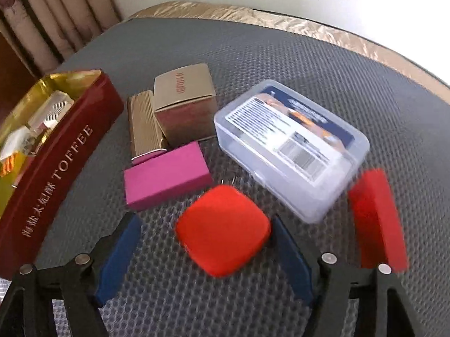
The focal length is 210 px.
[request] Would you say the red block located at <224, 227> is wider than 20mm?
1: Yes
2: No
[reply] 1: Yes
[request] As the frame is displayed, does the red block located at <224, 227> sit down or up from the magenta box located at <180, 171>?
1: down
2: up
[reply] 1: down
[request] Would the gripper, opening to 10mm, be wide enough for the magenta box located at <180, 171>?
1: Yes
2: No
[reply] 2: No
